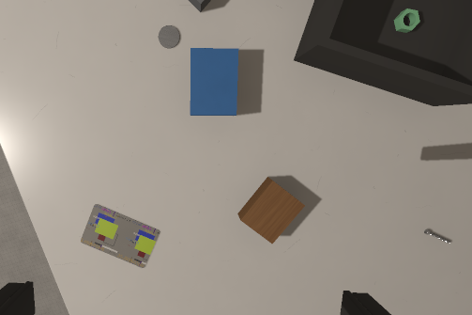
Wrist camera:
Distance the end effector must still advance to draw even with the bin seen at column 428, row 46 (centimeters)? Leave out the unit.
29
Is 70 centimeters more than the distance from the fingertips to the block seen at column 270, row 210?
Yes
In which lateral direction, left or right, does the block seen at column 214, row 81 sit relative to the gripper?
right
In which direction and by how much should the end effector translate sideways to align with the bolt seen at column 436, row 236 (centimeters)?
right 29
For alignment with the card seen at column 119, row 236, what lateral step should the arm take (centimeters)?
left 9
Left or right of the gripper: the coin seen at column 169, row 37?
left
